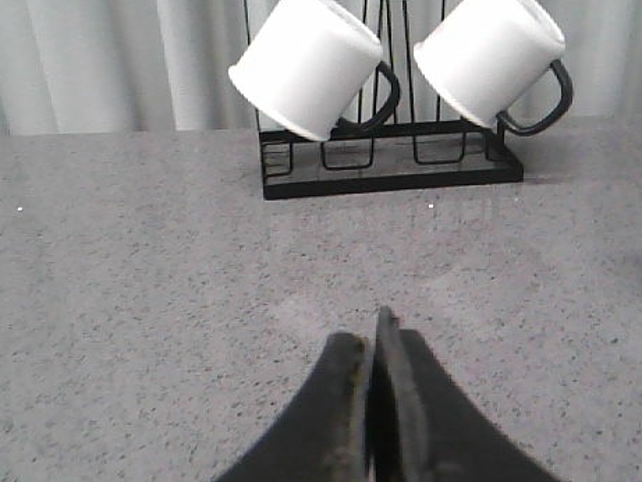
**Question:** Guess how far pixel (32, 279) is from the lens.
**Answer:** 48.1 centimeters.

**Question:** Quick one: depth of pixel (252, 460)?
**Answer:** 7.7 centimeters.

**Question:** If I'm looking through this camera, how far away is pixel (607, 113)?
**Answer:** 76.6 centimeters.

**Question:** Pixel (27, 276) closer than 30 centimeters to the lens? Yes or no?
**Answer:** No.

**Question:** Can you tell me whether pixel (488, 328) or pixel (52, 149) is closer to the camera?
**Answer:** Pixel (488, 328).

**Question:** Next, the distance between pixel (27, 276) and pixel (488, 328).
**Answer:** 31.1 centimeters.

